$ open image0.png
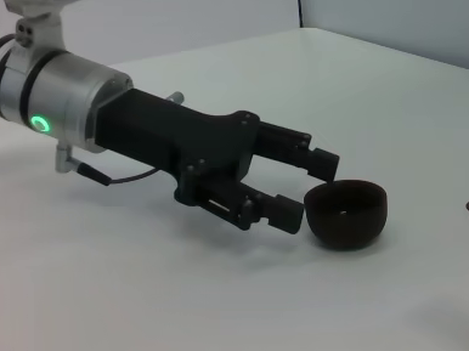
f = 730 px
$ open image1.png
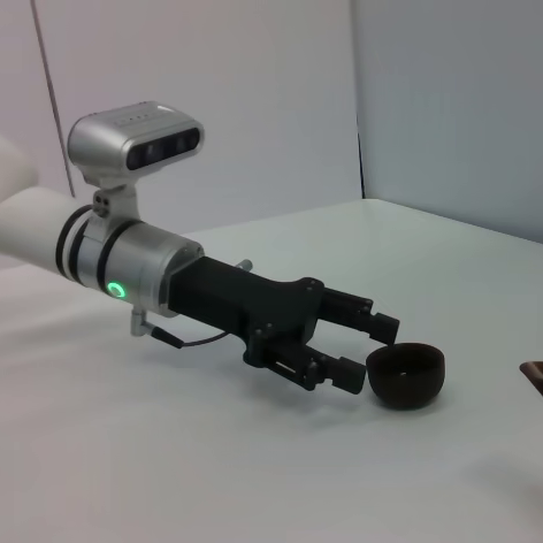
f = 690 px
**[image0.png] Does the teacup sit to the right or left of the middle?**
Right.

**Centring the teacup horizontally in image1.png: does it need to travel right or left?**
Left.

